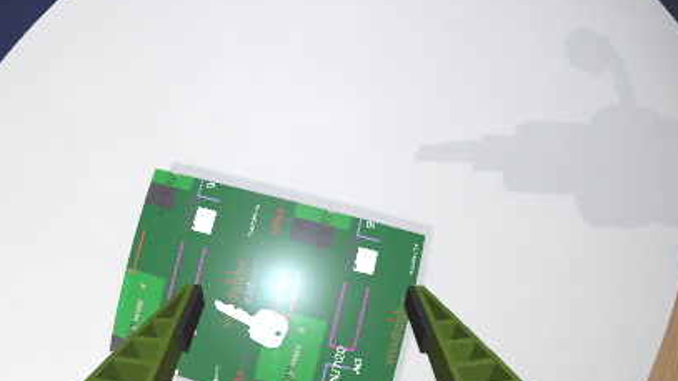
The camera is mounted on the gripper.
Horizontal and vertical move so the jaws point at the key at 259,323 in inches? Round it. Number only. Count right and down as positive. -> (-1, 3)
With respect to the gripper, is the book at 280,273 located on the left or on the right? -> left
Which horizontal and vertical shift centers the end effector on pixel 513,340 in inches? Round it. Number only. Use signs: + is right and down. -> (6, 4)
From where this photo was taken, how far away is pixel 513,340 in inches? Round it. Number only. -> 9
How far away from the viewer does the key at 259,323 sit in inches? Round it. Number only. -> 8
